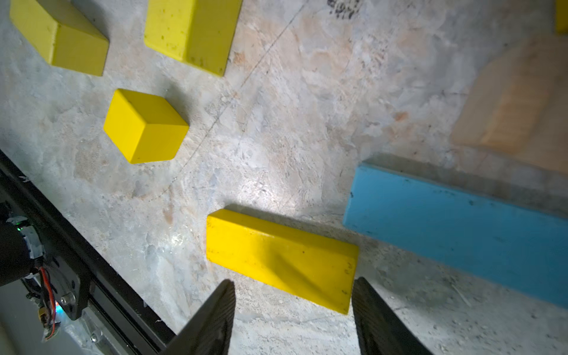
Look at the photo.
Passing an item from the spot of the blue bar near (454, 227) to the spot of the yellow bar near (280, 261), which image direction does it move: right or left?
left

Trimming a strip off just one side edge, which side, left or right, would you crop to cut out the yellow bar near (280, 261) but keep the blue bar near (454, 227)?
left

